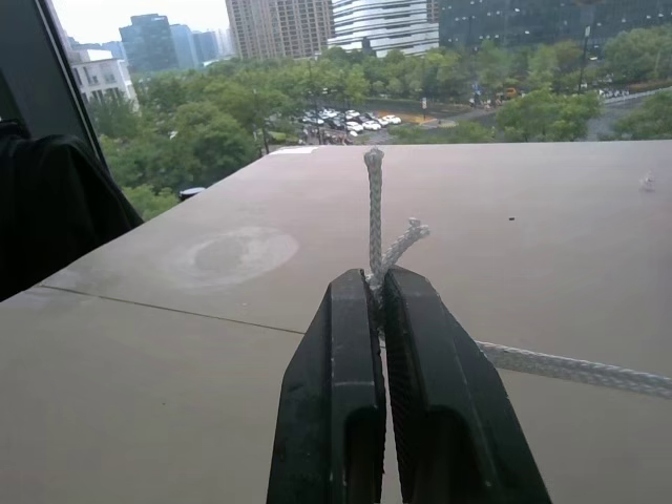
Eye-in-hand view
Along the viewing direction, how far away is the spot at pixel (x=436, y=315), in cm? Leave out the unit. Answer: 7.5
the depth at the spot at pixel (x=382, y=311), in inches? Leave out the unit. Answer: 3.4
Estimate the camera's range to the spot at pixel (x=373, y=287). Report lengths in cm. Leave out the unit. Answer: 9.1
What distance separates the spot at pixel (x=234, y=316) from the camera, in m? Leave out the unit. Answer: 0.283
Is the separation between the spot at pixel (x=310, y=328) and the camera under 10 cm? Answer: yes
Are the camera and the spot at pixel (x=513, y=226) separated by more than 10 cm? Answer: yes
